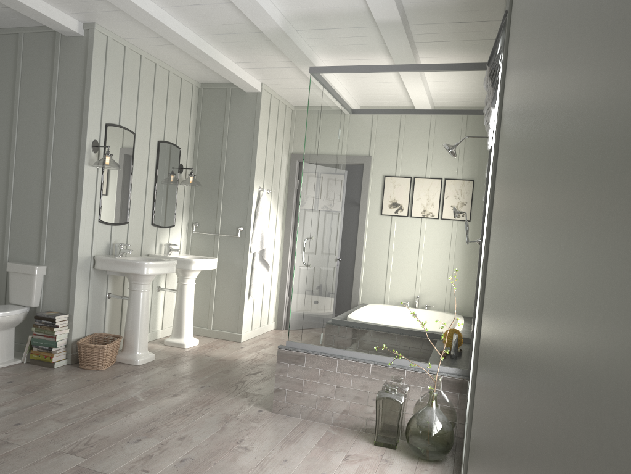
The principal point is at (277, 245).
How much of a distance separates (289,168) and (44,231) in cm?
315

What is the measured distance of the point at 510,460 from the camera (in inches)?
16.2

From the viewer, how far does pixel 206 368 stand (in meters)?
4.71

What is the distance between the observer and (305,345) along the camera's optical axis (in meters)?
3.67

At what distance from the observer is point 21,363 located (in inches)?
173

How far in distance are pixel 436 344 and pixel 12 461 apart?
245cm

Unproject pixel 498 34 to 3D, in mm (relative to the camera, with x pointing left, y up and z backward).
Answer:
(-878, 835, -2156)

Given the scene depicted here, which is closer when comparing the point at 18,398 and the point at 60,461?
the point at 60,461

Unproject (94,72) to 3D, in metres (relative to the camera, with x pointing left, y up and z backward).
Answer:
(1.49, 1.41, -4.43)

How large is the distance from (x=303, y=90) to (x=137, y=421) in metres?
3.98

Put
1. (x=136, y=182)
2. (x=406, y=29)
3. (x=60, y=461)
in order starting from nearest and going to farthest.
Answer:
(x=60, y=461) → (x=406, y=29) → (x=136, y=182)

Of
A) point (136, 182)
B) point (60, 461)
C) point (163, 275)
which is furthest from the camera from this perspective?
point (163, 275)

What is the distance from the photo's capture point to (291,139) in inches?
266

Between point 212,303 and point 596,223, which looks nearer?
point 596,223

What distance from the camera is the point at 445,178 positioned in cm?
338

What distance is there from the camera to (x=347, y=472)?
9.51ft

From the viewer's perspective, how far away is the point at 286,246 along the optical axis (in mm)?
6761

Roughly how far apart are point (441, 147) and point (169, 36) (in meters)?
2.31

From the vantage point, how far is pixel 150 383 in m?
4.15

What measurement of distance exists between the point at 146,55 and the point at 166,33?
949 mm

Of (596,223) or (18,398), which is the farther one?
(18,398)

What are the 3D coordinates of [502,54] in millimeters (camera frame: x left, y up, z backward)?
(-950, 806, -2295)

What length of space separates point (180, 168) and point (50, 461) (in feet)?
11.9
